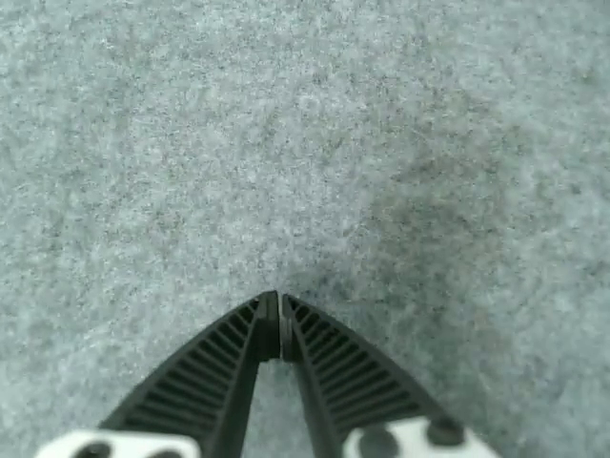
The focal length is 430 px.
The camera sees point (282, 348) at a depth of 0.12 m.
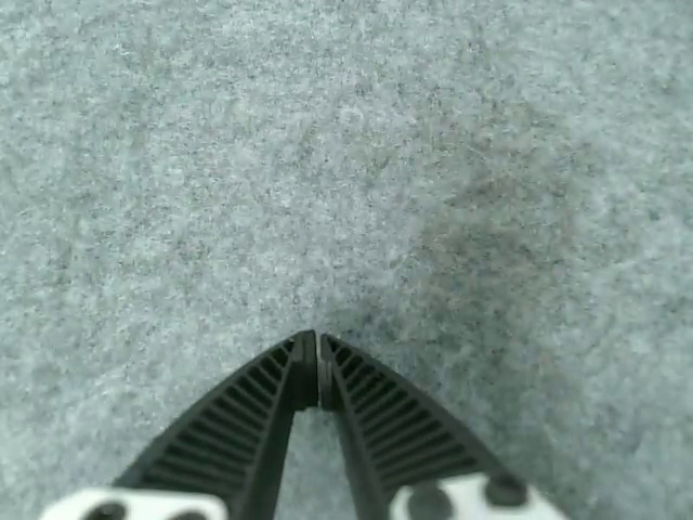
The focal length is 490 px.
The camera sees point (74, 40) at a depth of 0.19 m.
